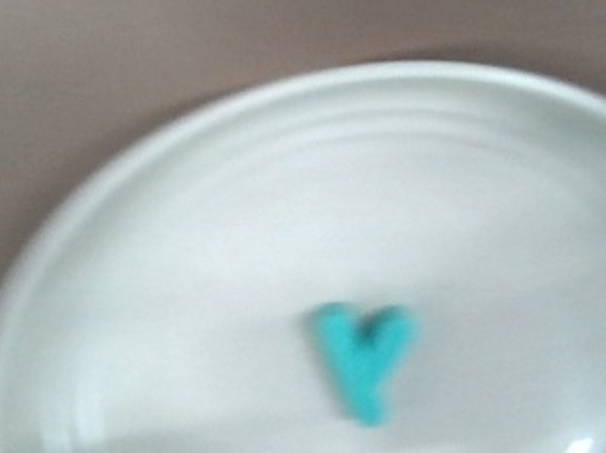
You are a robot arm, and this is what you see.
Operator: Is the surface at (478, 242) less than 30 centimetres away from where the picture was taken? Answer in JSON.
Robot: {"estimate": true}
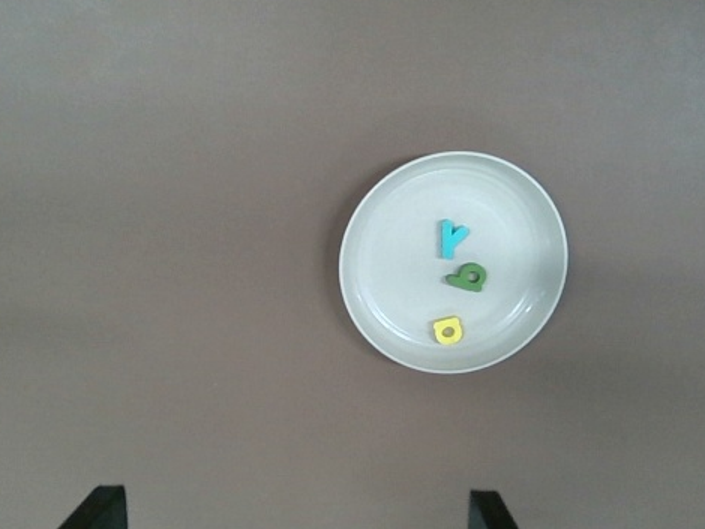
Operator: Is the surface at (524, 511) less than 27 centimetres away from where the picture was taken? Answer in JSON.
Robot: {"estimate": false}
